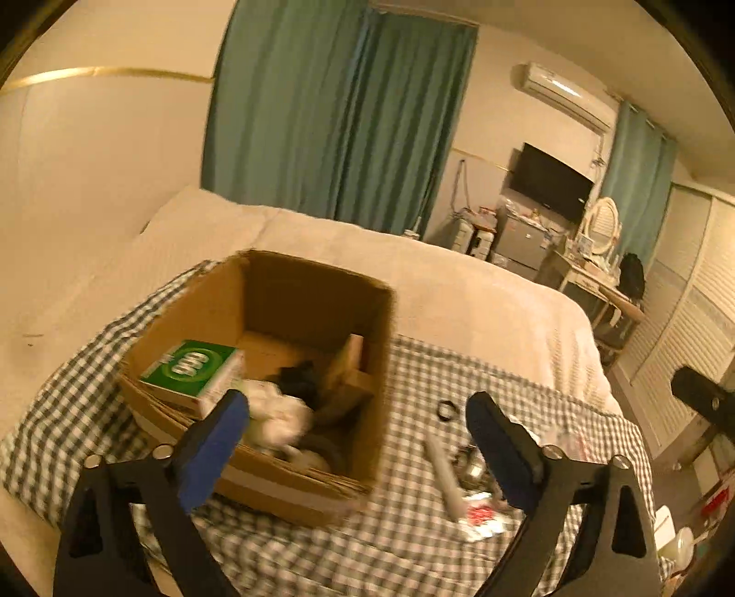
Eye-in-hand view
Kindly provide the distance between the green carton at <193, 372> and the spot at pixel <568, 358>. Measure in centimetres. 70.7 cm
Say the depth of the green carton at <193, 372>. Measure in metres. 0.223 m
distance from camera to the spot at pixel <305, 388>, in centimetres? 33.1 cm
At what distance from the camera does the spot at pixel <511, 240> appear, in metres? 1.784 m
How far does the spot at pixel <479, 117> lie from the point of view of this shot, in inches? 67.3 in
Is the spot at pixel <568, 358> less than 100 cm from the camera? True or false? true
